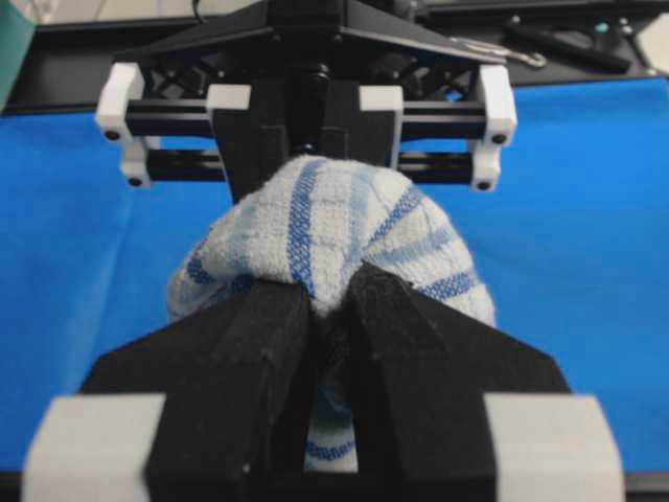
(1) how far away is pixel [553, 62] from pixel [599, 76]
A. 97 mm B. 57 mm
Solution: B
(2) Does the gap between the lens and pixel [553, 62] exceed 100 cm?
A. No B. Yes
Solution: A
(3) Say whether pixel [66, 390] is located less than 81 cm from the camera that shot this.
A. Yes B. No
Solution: A
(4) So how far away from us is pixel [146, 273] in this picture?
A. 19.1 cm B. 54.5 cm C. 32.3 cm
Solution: B
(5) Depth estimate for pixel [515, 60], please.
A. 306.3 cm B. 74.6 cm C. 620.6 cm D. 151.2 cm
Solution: B
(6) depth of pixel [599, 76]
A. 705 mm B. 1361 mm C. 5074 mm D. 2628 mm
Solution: A
